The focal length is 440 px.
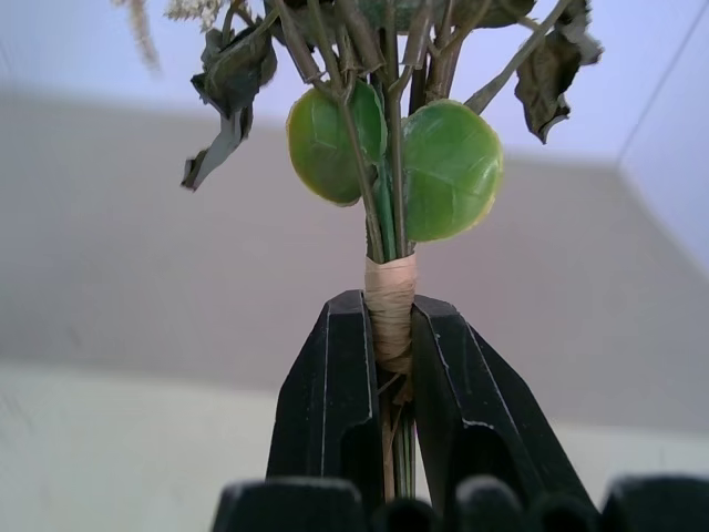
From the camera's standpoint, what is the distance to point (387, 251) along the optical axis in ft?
0.284

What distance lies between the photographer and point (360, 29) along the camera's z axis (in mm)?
80

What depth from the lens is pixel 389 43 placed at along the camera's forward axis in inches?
3.17

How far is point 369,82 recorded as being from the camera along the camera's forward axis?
83mm

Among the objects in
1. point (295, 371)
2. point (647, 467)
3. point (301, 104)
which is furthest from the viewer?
point (647, 467)

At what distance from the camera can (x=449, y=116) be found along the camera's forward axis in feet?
0.281

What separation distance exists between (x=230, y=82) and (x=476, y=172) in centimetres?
5.9

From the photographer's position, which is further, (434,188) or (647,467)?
(647,467)

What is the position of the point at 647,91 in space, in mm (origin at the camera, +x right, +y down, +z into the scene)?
(364, -213, 527)

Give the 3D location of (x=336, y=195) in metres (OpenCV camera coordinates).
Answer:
(-0.003, -0.015, 0.092)

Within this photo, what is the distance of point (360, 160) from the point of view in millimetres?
84

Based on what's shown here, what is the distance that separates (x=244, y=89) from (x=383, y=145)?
0.040 meters

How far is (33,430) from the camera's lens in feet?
0.753

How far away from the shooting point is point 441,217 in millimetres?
87

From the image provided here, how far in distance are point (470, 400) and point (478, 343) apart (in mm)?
13

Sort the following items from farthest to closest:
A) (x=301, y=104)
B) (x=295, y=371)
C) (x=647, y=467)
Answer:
(x=647, y=467) → (x=301, y=104) → (x=295, y=371)

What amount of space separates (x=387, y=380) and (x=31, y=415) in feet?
0.794

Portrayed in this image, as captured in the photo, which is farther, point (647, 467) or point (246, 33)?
point (647, 467)

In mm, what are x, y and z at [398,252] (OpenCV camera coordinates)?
(10, -3, 87)

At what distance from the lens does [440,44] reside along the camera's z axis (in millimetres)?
86

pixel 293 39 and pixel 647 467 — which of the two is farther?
pixel 647 467
